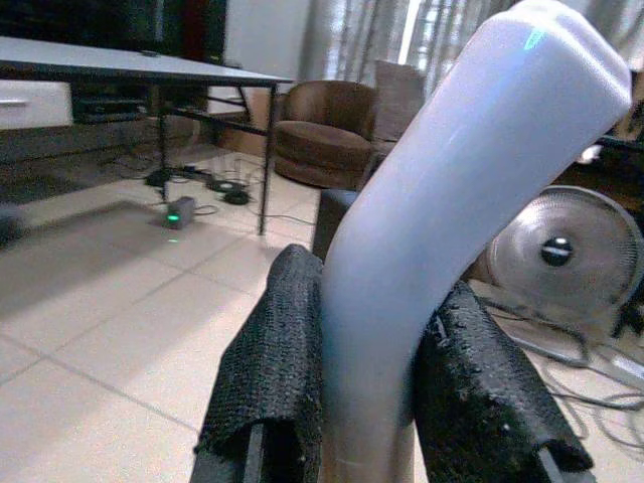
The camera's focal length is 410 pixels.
**Question:** Let me know the depth of point column 375, row 463. Use centimeters. Format: JSON
**Answer:** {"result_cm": 8.0}

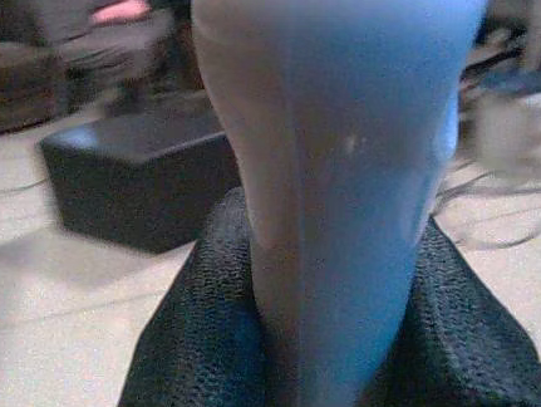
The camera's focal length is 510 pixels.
**Question:** Let me know the depth of point column 176, row 285. Use centimeters. Format: JSON
**Answer:** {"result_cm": 6.6}

